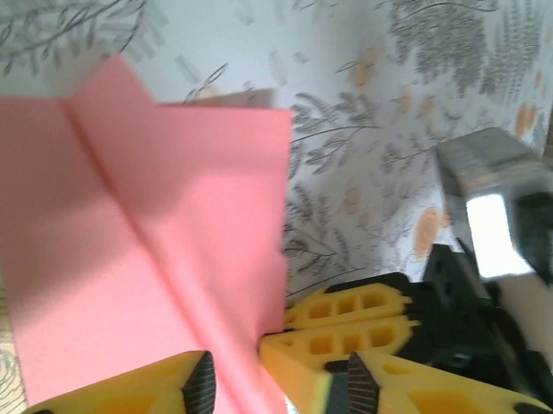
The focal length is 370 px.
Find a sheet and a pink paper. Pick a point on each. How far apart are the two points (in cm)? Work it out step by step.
Sheet: pixel (381, 79), depth ≈ 19.2 cm
Pink paper: pixel (136, 211), depth ≈ 11.4 cm
Offset in the image plane ≈ 12.1 cm
Depth offset = 19.2 - 11.4 = 7.8 cm
Straight-line distance = √(offset in the image plane² + depth offset²) = √(12.1² + 7.8²) = 14.4 cm
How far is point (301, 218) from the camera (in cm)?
17.1
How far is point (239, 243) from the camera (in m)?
0.15
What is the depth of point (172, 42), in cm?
11.1
